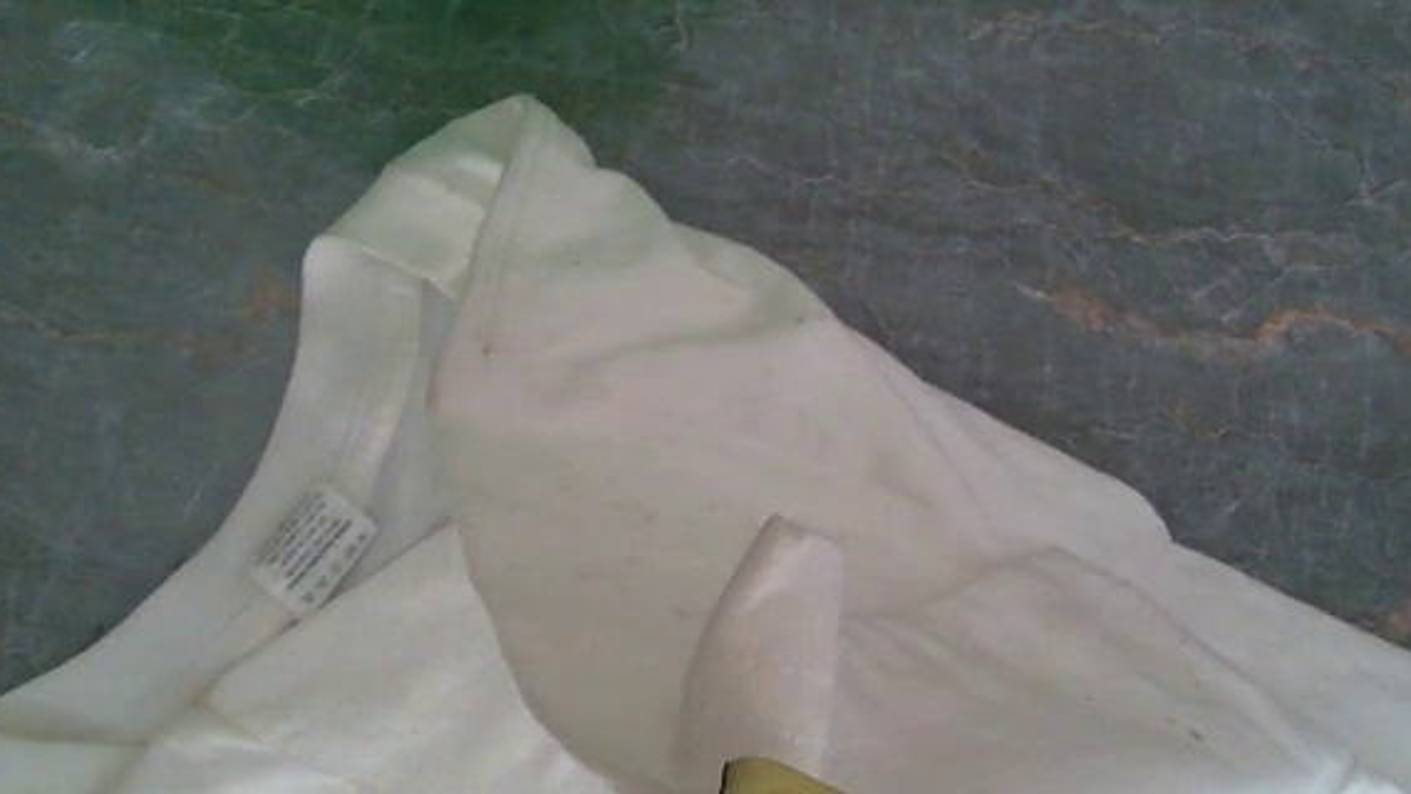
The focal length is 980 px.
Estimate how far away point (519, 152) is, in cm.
25.6
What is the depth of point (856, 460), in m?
0.273
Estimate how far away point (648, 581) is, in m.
0.247
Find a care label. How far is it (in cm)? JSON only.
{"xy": [318, 542], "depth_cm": 24.8}
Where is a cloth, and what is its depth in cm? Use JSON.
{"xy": [688, 532], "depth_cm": 25.3}
